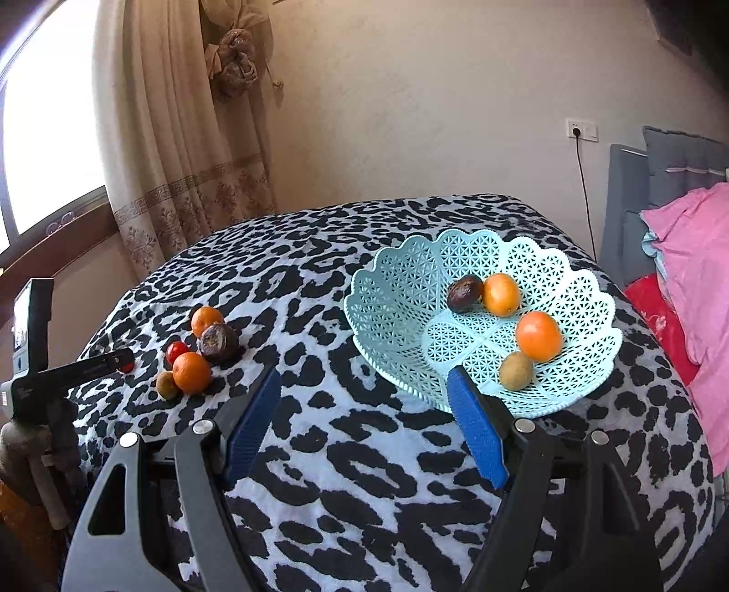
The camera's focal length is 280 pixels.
To put the brownish-green fruit at (516, 370) dead centre, is aiming the camera a bit more to the left the correct fix? Format: JSON
=> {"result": "no"}
To set a cup down right next to the brownish-green fruit at (516, 370), which side of the image should it go on, right or left? Format: JSON
=> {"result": "right"}
